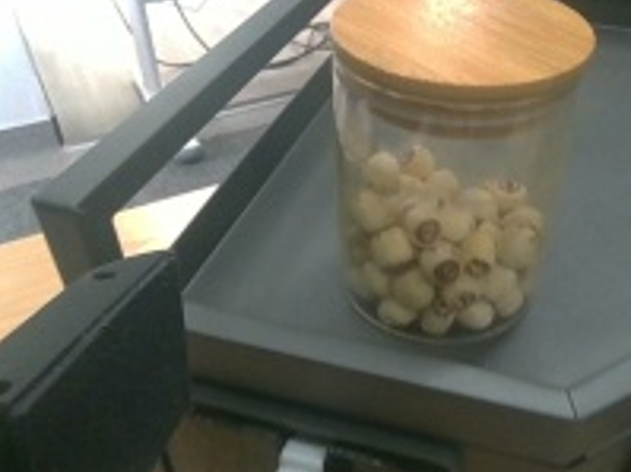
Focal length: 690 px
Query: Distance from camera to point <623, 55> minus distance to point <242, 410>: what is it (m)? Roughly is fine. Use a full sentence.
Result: The depth gap between point <242, 410> and the farther point <623, 55> is 0.15 metres.
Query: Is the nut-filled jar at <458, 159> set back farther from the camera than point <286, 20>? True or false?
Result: false
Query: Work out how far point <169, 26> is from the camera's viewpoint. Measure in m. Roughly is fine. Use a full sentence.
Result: In this image, the depth of point <169, 26> is roughly 2.24 metres.
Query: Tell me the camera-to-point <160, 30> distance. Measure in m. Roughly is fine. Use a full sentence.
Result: The depth of point <160, 30> is 2.23 metres.
